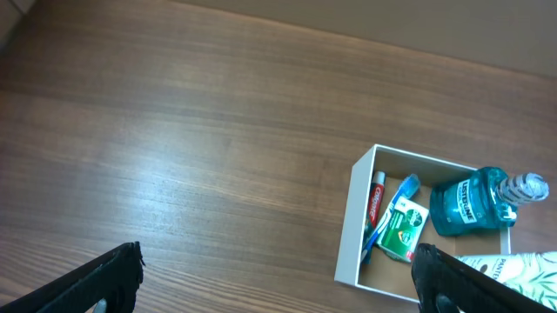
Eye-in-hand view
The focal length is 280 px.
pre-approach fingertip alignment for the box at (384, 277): right: 6 inches / down: 11 inches
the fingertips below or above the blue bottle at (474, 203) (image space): below
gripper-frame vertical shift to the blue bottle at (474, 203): down: 6 inches
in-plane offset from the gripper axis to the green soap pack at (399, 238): right: 7 inches / down: 9 inches
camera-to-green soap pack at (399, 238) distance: 16 inches
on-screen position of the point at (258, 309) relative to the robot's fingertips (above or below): below
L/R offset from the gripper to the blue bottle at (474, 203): right: 10 inches
